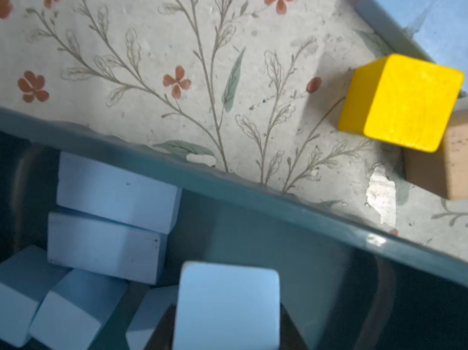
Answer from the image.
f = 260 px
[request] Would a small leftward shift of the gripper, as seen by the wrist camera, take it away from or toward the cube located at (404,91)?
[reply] away from
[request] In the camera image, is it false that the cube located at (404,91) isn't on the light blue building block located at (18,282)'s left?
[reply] no
